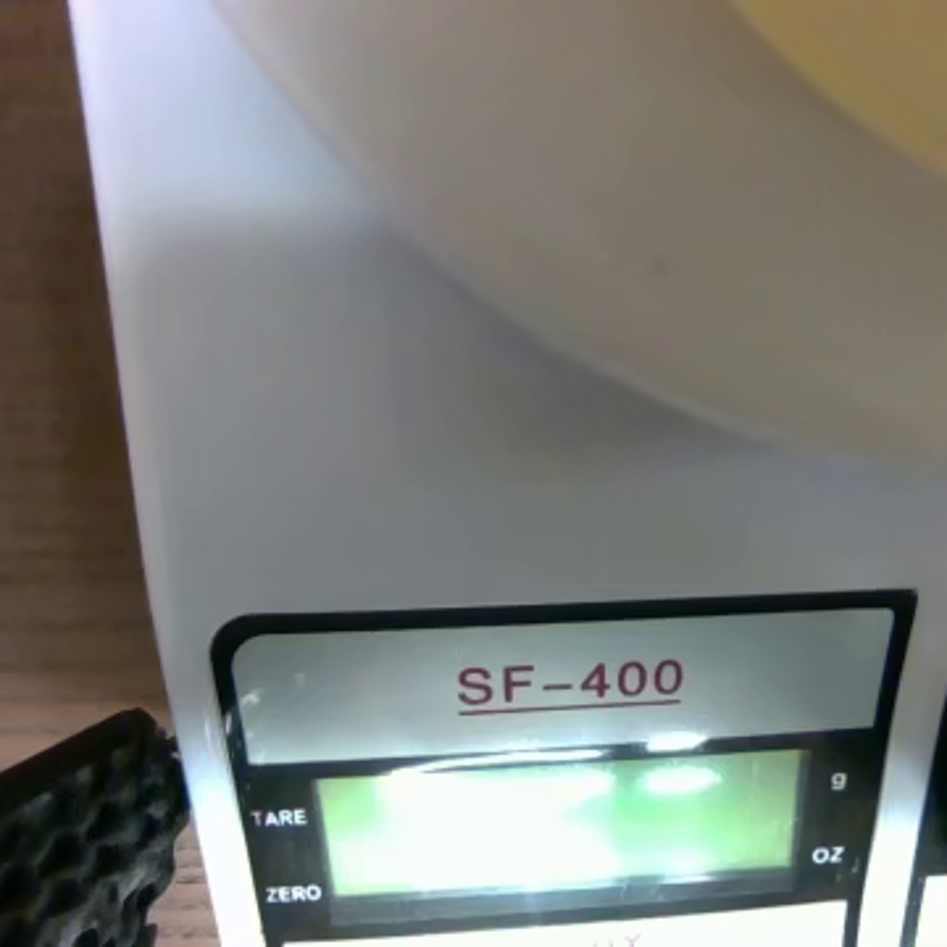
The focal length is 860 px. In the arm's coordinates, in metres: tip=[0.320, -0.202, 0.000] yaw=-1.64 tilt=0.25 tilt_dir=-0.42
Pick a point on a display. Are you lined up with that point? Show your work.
Display: pixel (566, 819)
Where the gripper would land: (580, 776)
Gap right in the image ≈ -0.002 m
Gap up in the image ≈ -0.002 m
Image right, in the arm's axes = (cos(yaw), sin(yaw)) = (cos(-1.64), sin(-1.64)) = (-0.069, -0.998)
Image up, in the arm's axes = (-sin(yaw), cos(yaw)) = (0.998, -0.069)
Move = gap right × image right + gap up × image up = -0.002 × (-0.069, -0.998) + (-0.002) × (0.998, -0.069) = (-0.002, 0.002) m
New position = tip + move = (0.320, -0.202) + (-0.002, 0.002) = (0.318, -0.200) m
Length of the move = √((-0.002)² + 0.002²) = 0.003 m
Lined up (within 0.02 m)? 0.003 < 0.02, so yes
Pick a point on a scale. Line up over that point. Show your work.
Scale: pixel (577, 635)
Where the gripper would land: (580, 776)
Gap right in the image ≈ 0.000 m
Gap up in the image ≈ 0.021 m
Image right, in the arm's axes = (cos(yaw), sin(yaw)) = (cos(-1.64), sin(-1.64)) = (-0.069, -0.998)
Image up, in the arm's axes = (-sin(yaw), cos(yaw)) = (0.998, -0.069)
Move = gap right × image right + gap up × image up = 0.000 × (-0.069, -0.998) + 0.021 × (0.998, -0.069) = (0.021, -0.001) m
New position = tip + move = (0.320, -0.202) + (0.021, -0.001) = (0.341, -0.203) m
Length of the move = √(0.021² + (-0.001)²) = 0.021 m
Lined up before the move (within 0.02 m)? 0.021 ≥ 0.02, so no
